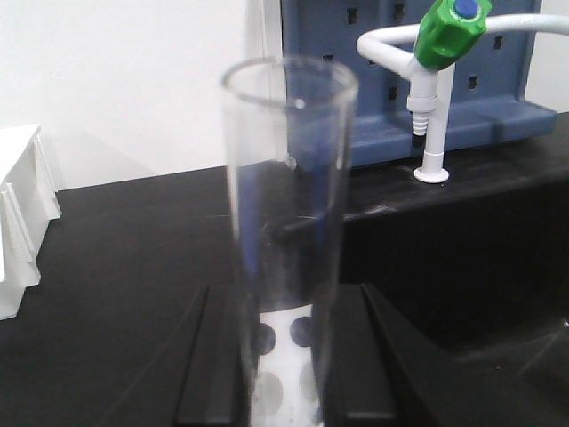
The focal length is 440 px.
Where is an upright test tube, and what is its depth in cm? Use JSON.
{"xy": [285, 178], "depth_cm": 8.1}
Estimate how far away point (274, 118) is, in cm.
7.5
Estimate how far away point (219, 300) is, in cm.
10.2
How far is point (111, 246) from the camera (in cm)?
48.1
